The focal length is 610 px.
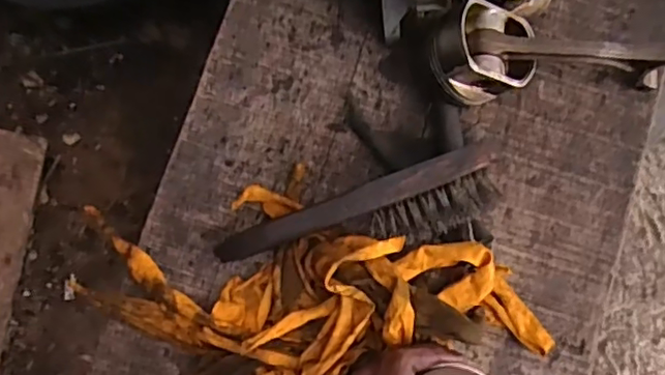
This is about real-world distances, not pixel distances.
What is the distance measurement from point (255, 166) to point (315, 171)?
1.76 inches

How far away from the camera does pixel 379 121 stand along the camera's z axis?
46.9 centimetres

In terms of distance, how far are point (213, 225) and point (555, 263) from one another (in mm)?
255

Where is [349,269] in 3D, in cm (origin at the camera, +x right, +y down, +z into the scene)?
(1.2, 5.6, 41.6)

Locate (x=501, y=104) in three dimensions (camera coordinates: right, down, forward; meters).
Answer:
(0.131, -0.065, 0.469)

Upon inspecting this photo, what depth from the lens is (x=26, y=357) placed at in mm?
906

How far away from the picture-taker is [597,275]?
1.450 ft

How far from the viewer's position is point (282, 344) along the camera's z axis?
1.360 feet

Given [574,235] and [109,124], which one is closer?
[574,235]

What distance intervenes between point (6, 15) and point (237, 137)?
2.292 ft

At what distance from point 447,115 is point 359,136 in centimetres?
6.7

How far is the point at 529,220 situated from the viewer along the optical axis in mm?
451

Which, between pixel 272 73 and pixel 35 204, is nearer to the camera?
pixel 272 73

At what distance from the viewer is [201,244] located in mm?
448

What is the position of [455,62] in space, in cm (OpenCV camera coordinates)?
(8.6, -8.7, 42.3)

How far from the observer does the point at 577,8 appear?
48.3cm

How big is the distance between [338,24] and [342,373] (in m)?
0.262

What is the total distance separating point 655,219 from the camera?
97.8 cm

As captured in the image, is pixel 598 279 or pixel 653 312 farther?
pixel 653 312

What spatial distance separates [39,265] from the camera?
3.029 ft

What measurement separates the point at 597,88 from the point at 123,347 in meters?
0.402
